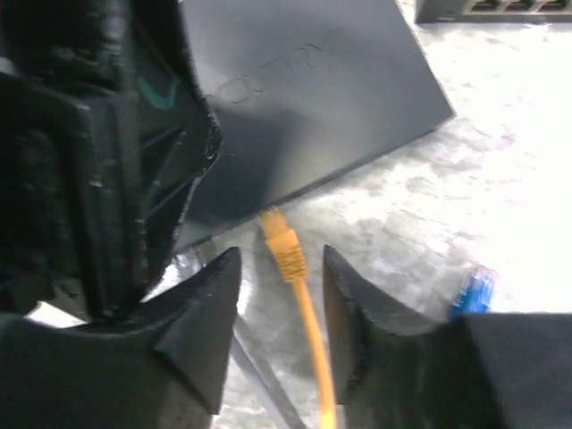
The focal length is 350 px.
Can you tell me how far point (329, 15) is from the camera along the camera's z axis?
14.8 cm

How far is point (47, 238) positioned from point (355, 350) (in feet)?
0.19

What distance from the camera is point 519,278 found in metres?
0.16

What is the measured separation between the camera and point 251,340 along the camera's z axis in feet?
0.56

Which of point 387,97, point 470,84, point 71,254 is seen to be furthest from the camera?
point 470,84

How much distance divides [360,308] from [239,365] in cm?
11.2

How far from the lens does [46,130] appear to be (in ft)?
0.16

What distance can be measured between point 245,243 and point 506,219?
0.12 meters

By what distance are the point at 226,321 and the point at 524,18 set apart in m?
0.19

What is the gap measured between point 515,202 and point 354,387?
0.465ft

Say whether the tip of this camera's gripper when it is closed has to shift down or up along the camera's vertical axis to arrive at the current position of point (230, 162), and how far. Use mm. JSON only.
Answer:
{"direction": "up", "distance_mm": 40}

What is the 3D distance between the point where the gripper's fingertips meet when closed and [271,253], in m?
0.02

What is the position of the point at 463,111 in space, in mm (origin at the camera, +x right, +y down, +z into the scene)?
(82, -48, 167)

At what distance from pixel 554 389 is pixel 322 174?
12.2 centimetres

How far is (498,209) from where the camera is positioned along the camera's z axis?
164 mm

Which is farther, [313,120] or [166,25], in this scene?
[313,120]

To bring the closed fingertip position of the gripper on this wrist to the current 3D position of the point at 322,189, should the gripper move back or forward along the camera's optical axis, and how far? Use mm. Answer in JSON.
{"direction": "forward", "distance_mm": 22}

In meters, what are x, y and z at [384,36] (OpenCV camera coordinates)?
(0.038, -0.074, 0.146)

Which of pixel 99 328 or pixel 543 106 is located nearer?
pixel 99 328

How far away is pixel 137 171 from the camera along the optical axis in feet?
0.20

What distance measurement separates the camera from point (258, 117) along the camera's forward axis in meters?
0.15

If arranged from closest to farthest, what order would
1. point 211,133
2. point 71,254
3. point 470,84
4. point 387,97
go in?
point 71,254 → point 211,133 → point 387,97 → point 470,84

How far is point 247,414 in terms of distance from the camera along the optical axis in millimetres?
171

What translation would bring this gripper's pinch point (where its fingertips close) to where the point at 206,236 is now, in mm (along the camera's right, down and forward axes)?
(-31, -8, 2)

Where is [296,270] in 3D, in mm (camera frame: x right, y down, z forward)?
(2, 26, 157)

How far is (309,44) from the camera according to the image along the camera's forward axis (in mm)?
149

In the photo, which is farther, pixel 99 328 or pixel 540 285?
pixel 540 285
